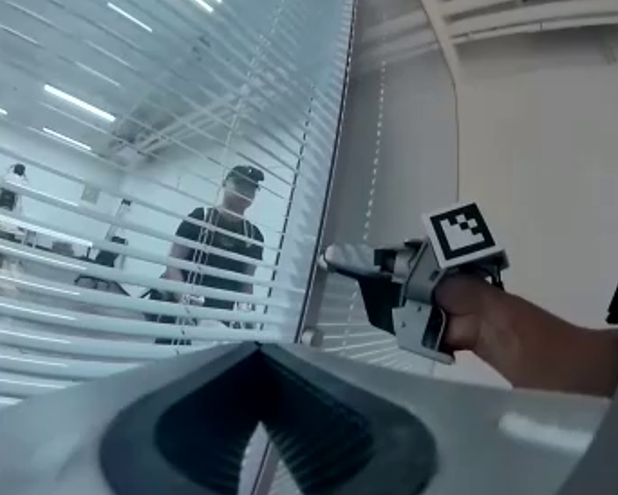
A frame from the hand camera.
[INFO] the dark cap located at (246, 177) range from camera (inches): 11.9
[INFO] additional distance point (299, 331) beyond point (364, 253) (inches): 2.6
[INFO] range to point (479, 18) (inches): 50.3
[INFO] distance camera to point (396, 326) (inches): 11.4
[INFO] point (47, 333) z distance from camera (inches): 6.1
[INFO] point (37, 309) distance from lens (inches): 5.8
